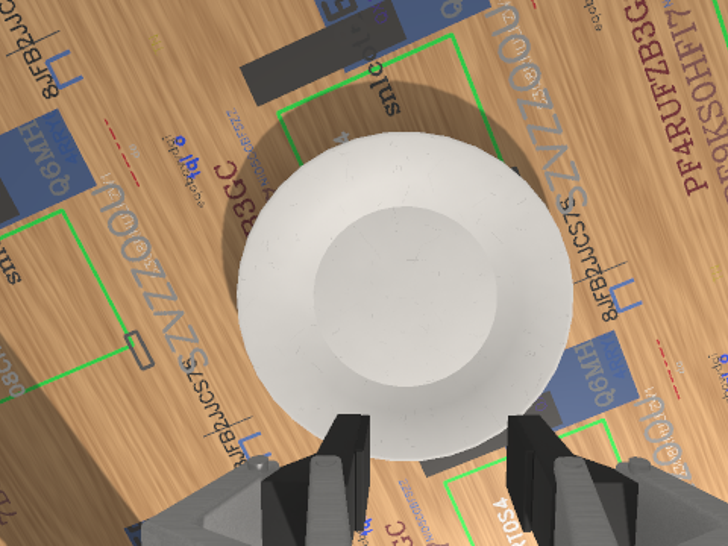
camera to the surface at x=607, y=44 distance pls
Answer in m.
0.362m
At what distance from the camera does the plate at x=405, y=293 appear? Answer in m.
0.398m
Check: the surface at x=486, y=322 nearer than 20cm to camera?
no
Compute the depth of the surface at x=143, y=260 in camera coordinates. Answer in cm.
41.6cm
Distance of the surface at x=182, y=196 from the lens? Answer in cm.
40.6cm
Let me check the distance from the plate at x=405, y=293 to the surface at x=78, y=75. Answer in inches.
11.2in
